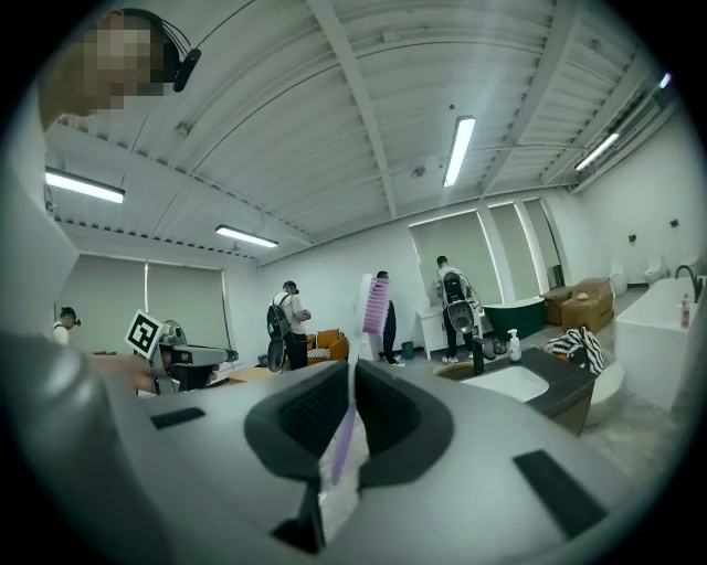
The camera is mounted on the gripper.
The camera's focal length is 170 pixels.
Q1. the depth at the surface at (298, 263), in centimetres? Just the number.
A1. 386.5

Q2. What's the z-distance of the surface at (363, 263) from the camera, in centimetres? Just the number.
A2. 340.9

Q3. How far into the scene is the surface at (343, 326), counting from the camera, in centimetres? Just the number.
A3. 343.9

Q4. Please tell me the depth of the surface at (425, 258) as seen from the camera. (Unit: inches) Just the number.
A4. 121.7

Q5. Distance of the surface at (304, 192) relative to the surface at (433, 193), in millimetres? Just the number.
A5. 2269

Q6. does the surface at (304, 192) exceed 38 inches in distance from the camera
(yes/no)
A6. yes

